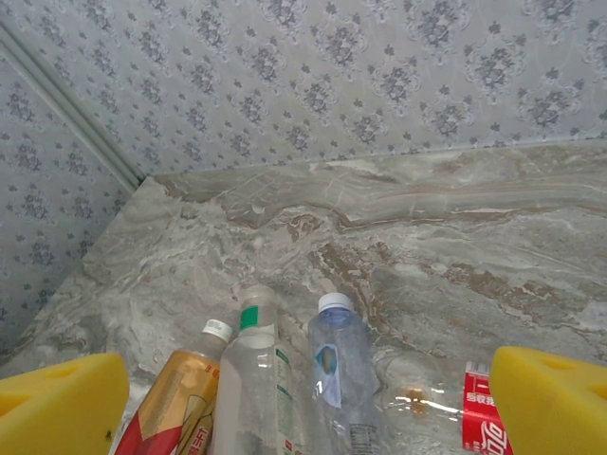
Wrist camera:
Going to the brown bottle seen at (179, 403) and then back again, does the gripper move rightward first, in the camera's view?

no

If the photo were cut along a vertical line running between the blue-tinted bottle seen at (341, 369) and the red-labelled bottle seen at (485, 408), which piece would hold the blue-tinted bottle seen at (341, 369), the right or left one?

left

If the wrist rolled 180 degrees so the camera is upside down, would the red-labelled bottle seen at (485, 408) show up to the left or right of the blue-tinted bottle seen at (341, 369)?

left

